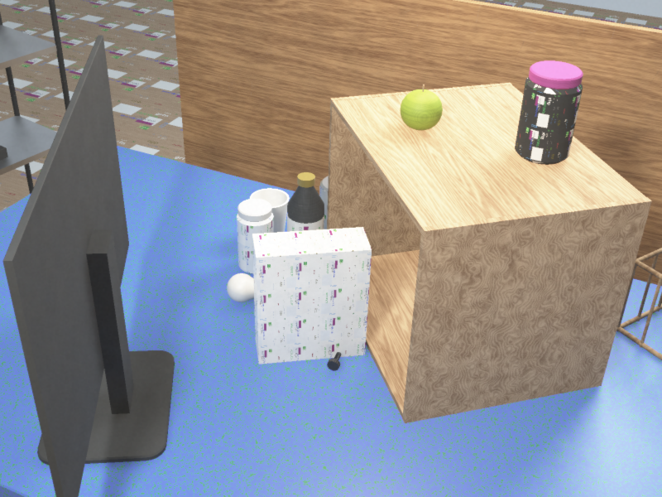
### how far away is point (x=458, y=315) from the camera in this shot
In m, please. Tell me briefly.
1.101 meters.

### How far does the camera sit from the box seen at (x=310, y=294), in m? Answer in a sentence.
It's 1.226 meters away.

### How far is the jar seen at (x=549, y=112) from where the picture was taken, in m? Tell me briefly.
Depth: 1.119 meters.

